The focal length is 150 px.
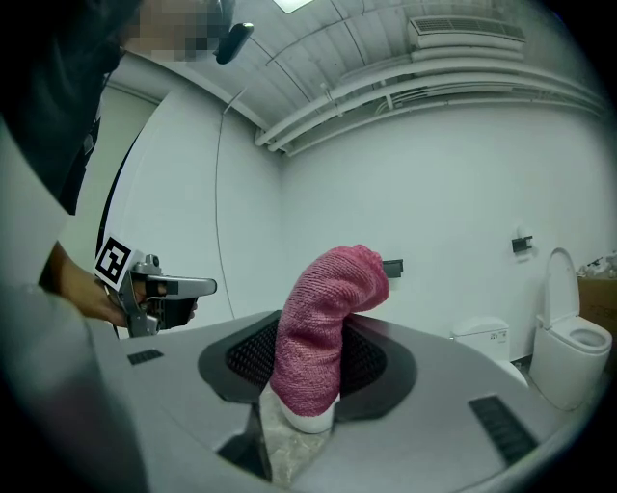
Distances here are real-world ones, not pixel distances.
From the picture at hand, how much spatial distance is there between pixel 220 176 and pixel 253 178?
0.378m

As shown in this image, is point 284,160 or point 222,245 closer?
point 222,245

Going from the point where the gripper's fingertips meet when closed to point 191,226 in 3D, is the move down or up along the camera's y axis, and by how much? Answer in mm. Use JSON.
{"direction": "up", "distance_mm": 174}

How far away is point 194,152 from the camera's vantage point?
35.31 inches

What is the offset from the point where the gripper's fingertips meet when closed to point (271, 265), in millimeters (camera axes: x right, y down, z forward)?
(-396, 176, 1375)

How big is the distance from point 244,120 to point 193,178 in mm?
1067

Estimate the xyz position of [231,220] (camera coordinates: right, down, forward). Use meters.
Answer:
(-0.680, -0.195, 1.171)

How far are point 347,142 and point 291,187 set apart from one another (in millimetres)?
830

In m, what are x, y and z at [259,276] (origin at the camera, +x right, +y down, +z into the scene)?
(-0.481, 0.321, 1.336)

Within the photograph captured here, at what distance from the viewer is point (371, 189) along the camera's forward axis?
47.35 inches

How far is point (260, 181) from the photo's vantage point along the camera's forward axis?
1507 mm

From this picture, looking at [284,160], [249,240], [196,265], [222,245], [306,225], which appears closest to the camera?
[196,265]

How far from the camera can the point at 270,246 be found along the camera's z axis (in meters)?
1.507

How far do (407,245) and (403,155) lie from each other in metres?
0.807

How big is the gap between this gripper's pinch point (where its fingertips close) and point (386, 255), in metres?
1.164

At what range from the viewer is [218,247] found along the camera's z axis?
41.00 inches

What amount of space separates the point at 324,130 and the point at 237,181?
122.8 centimetres

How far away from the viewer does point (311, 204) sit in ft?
5.028

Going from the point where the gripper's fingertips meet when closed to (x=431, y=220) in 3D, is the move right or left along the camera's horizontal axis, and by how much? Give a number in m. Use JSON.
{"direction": "right", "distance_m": 0.935}

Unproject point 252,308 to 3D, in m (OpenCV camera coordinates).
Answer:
(-0.523, 0.590, 1.201)

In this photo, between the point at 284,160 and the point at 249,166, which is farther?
the point at 284,160

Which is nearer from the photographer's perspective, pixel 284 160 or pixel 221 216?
pixel 221 216

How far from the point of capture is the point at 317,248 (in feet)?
4.731

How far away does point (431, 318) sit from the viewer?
2.746 feet

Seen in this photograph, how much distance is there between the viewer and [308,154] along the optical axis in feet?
5.386

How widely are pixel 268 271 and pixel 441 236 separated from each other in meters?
1.544

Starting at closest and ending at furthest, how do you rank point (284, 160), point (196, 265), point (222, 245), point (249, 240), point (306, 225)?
1. point (196, 265)
2. point (222, 245)
3. point (249, 240)
4. point (306, 225)
5. point (284, 160)
